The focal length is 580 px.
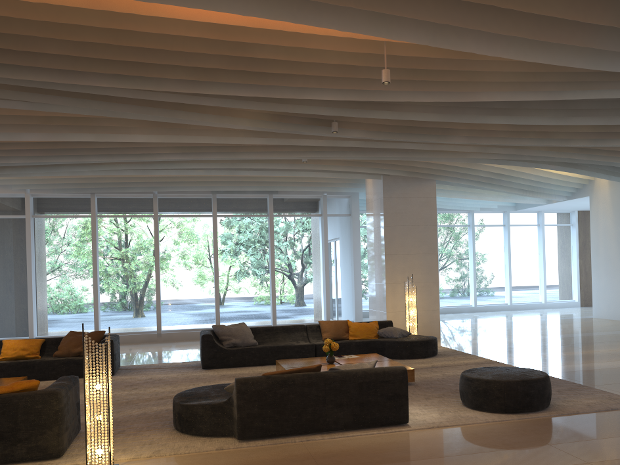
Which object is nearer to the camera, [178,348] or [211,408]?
[211,408]

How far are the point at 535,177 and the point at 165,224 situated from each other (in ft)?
31.0

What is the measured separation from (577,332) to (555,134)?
224 inches

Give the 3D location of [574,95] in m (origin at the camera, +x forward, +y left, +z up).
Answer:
(6.89, -3.14, 1.62)

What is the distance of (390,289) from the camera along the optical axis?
12.5 metres

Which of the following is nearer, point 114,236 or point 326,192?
point 114,236

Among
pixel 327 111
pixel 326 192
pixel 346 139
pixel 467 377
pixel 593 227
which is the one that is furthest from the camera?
pixel 593 227

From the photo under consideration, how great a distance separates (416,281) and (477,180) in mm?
3149

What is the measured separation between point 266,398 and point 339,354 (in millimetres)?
4709

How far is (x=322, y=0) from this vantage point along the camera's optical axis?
454cm

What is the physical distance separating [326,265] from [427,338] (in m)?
5.21

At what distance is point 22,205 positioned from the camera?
44.9 feet

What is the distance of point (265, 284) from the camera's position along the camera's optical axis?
14.7 meters

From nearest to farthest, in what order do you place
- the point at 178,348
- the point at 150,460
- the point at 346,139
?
the point at 150,460 < the point at 346,139 < the point at 178,348

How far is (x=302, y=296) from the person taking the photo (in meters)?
14.8

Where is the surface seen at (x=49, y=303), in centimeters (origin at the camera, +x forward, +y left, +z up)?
(1362, 599, -165)

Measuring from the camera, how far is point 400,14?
4790 mm

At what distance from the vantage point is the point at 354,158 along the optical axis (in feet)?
33.8

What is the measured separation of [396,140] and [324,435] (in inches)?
215

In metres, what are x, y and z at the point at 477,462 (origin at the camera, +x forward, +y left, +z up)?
(4.45, -1.32, -1.81)

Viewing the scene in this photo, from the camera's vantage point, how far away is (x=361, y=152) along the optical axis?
397 inches

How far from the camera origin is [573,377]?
7659 mm

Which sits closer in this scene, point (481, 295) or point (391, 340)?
point (391, 340)
